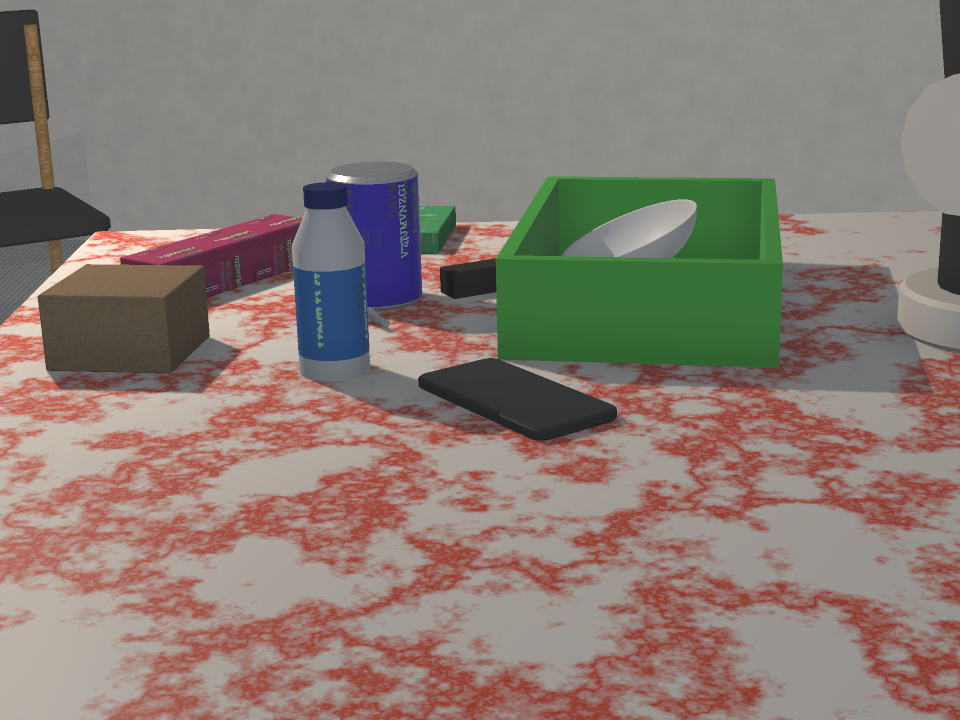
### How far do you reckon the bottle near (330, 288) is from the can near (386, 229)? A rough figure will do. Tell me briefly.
Just about 0.17 m.

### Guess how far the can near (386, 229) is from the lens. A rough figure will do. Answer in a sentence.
That's 1.20 m.

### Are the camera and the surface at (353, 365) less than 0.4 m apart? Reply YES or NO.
NO.

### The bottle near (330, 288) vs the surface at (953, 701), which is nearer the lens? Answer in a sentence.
The surface at (953, 701) is closer.

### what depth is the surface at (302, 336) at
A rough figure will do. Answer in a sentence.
It's about 1.06 m away.

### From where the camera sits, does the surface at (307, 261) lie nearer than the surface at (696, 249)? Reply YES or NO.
YES.

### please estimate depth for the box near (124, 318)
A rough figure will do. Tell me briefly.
Close to 1.08 m.

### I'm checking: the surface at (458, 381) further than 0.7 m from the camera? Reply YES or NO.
YES.

